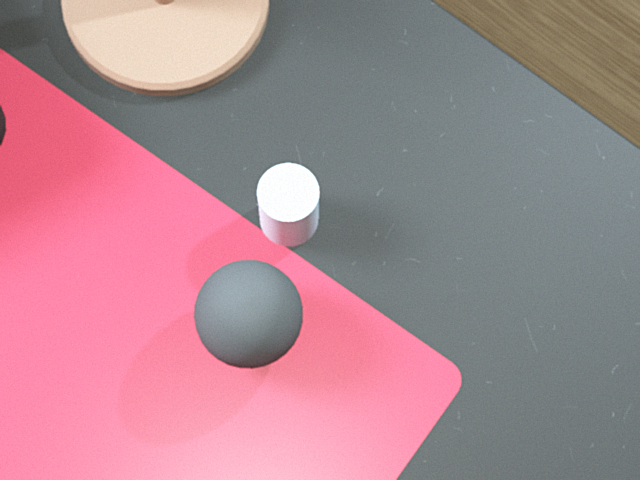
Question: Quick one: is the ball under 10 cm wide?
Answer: yes

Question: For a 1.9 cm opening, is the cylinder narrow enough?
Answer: no

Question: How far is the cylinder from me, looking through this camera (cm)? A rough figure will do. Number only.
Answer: 72

